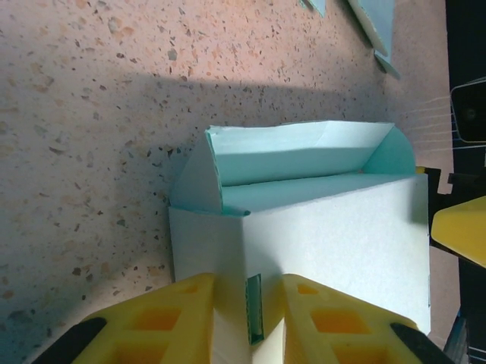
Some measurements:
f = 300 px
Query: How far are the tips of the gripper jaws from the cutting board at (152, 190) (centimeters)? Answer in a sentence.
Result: This photo doesn't show any cutting board.
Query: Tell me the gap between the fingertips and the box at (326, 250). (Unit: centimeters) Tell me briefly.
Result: My estimate: 3.4 centimetres.
